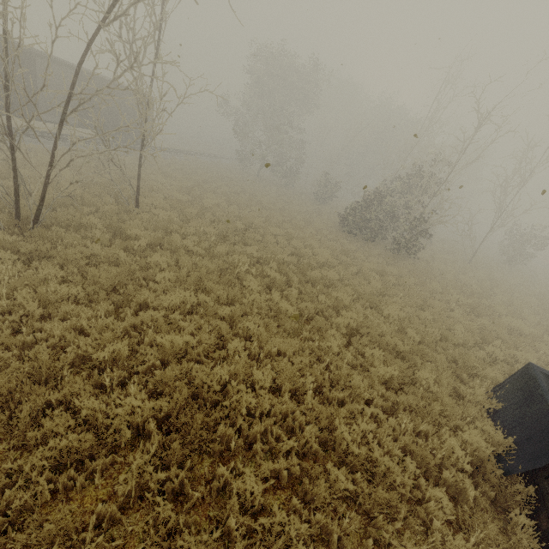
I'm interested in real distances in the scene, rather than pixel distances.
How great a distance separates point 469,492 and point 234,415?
161 inches

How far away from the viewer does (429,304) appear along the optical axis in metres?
11.7

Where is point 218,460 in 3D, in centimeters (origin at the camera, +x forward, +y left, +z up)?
(424, 87, -287)

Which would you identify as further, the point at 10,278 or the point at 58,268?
the point at 58,268

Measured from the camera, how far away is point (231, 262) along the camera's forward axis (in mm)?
10359

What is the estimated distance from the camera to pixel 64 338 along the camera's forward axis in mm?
5273

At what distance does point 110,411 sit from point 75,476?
774 mm

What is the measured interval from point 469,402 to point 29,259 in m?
11.7

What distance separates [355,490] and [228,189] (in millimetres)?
21160

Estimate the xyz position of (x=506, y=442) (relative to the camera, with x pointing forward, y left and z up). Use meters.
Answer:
(5.38, -4.55, -3.29)

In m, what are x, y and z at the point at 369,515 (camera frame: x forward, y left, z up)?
(4.15, -1.43, -3.64)

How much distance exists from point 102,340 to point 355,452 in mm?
4913

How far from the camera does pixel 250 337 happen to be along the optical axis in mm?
7078

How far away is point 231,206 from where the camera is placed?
1733 centimetres

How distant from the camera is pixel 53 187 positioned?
1162cm

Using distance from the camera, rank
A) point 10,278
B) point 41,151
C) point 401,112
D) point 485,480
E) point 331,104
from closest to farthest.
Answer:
1. point 485,480
2. point 10,278
3. point 41,151
4. point 401,112
5. point 331,104

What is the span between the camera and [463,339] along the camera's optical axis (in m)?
9.85

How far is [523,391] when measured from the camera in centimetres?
633

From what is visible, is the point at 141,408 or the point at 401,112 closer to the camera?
the point at 141,408

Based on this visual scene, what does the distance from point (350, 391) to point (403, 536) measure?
2.26 m

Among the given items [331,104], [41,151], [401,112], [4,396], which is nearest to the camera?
[4,396]

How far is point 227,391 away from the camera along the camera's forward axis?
16.9 ft

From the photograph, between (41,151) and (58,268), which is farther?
(41,151)
